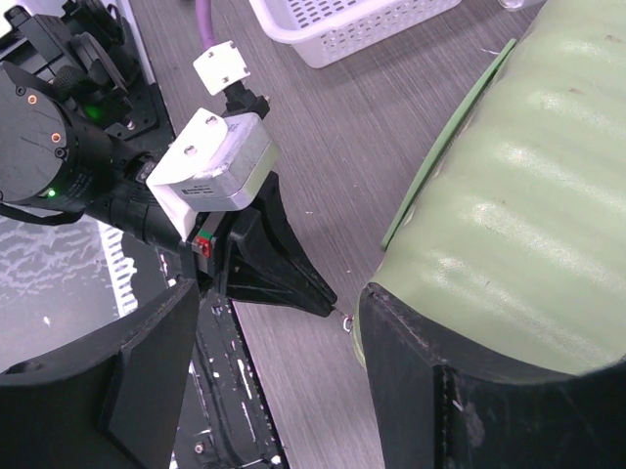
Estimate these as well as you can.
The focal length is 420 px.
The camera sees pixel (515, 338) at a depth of 17 cm.
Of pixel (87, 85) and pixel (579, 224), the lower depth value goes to pixel (579, 224).
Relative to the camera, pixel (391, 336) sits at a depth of 11 cm.
